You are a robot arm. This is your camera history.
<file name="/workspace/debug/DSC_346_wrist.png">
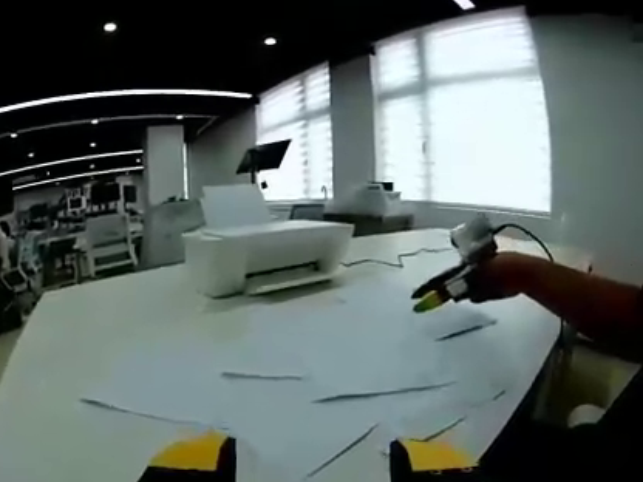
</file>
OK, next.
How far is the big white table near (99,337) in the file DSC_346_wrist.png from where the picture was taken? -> The depth is 49.1 centimetres.
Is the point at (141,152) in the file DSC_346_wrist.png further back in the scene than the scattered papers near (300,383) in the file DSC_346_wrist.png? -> Yep.
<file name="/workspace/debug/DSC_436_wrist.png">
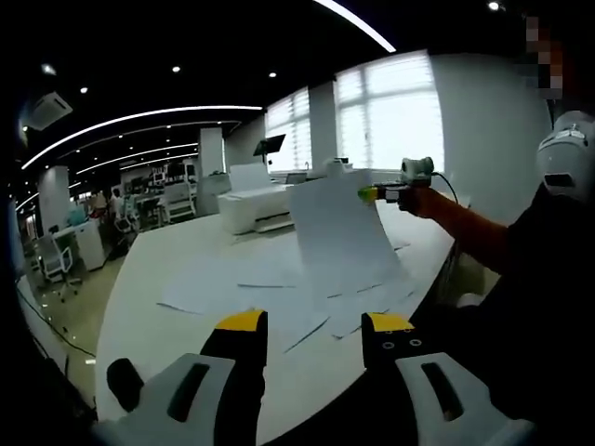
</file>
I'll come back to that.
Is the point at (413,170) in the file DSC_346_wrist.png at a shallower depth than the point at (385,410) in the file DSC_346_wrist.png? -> Nope.
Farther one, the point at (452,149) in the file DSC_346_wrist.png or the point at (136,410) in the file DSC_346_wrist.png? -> The point at (452,149) in the file DSC_346_wrist.png, by depth.
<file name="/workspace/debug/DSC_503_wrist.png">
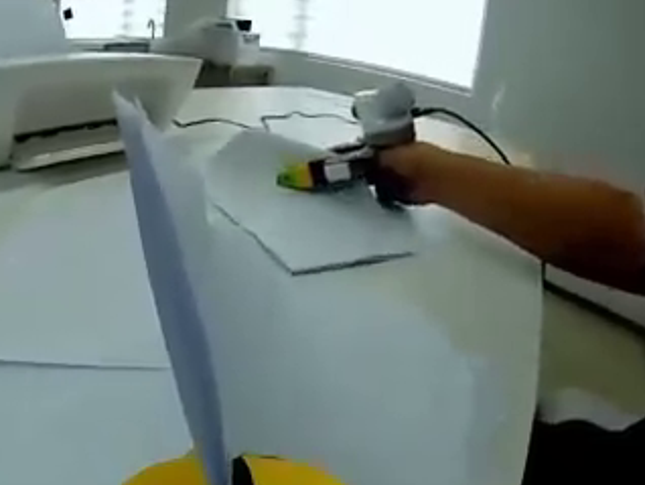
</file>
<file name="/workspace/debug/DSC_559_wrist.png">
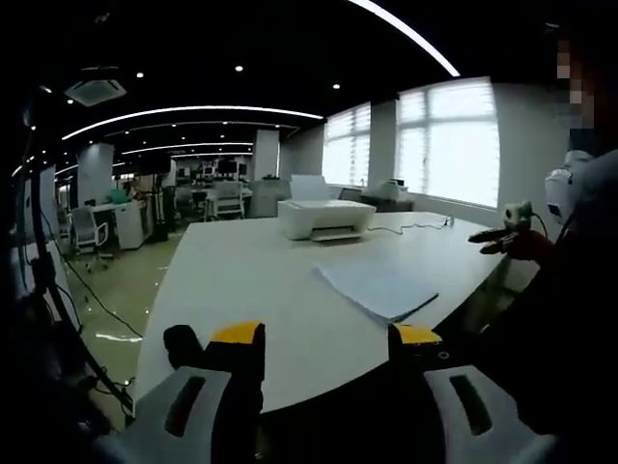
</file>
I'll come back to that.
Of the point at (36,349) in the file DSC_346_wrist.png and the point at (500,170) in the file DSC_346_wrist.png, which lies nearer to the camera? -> The point at (36,349) in the file DSC_346_wrist.png is closest.
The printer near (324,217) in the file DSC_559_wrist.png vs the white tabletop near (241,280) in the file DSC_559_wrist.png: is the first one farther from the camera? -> Yep.
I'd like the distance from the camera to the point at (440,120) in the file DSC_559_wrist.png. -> 224.7 centimetres from the camera.
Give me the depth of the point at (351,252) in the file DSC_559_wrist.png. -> Approximately 74.1 centimetres.
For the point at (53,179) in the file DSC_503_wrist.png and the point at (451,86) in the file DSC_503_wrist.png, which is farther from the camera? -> Farther: the point at (451,86) in the file DSC_503_wrist.png
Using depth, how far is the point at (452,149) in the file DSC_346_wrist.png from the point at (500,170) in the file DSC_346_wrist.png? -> Estimated: 48.7 centimetres.
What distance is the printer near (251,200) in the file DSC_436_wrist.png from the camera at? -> It's about 67.9 centimetres away.
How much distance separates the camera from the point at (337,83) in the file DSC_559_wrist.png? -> Maybe 257.9 centimetres.
